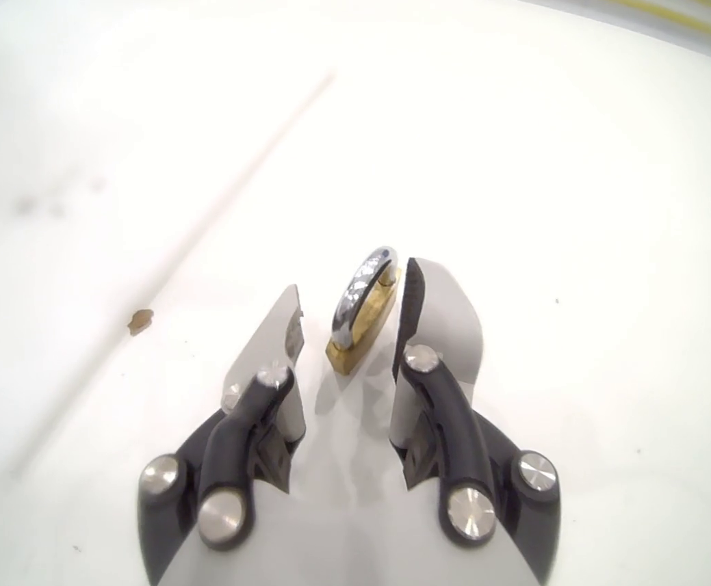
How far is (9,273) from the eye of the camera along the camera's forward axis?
0.176m

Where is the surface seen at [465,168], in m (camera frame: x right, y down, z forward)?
(0.064, -0.073, 0.192)

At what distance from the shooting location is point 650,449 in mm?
132

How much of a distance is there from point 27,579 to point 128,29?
385 mm

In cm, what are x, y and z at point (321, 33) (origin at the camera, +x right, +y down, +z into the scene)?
(-2.7, -20.0, 24.7)

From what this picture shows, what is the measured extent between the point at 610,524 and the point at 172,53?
394 millimetres

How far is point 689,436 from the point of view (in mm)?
133

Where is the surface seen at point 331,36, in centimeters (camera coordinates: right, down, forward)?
(-1.9, -19.6, 24.5)

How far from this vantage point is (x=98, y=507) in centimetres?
13.0

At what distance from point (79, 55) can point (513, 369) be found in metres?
0.400

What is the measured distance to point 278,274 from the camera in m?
0.170

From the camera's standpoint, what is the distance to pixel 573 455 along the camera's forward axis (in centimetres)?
13.3

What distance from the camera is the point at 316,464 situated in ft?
0.445

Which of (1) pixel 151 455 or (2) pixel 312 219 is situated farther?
(2) pixel 312 219

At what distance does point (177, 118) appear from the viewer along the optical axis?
21.8 centimetres

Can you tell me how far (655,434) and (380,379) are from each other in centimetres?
12.2

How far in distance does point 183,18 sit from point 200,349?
11.65 inches

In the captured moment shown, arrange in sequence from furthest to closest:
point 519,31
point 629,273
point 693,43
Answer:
point 693,43
point 519,31
point 629,273

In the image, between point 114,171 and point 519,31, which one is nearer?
point 114,171

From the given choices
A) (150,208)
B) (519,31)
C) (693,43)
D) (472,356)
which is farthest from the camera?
(693,43)

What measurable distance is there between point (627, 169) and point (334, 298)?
189 millimetres

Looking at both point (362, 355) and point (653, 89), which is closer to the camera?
point (362, 355)

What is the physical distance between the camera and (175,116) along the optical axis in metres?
0.220
